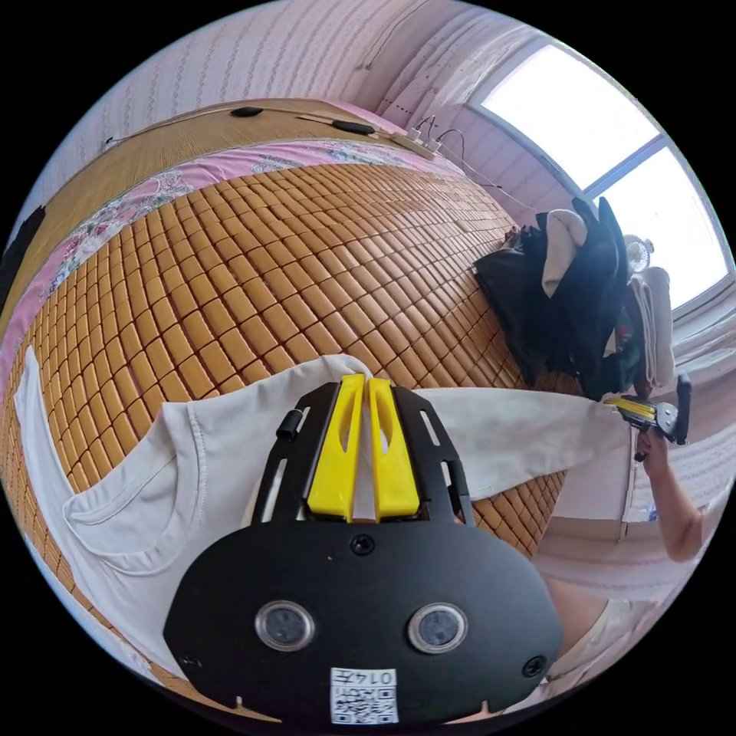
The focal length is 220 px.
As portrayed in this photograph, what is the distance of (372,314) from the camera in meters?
0.33

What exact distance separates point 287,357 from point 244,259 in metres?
0.18

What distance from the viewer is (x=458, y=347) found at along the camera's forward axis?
1.247ft

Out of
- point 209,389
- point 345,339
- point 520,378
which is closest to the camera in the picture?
point 209,389

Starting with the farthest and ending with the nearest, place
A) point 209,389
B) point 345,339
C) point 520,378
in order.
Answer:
point 520,378 → point 345,339 → point 209,389

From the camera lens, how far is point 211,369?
22.1cm

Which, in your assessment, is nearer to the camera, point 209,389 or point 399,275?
point 209,389

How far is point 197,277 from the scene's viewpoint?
0.23 metres

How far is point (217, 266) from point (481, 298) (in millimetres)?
545

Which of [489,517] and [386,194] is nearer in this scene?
[489,517]

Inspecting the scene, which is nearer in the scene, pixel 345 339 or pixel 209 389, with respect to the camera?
pixel 209 389

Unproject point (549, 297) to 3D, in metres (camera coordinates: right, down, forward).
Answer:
(0.397, -0.176, 0.363)

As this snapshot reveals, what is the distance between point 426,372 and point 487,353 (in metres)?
0.18

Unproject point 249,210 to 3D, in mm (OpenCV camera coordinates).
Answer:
(-227, -307, 290)

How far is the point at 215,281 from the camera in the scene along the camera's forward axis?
242 millimetres

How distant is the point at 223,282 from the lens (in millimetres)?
247

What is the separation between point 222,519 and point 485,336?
53.8 cm

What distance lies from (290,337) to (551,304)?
21.39 inches

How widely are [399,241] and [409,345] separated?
246 millimetres

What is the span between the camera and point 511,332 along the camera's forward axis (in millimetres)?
447

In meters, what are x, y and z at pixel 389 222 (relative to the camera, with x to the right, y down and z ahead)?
(0.041, -0.347, 0.415)

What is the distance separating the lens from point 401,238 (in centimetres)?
41.1

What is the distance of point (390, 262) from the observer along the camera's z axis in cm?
37.6
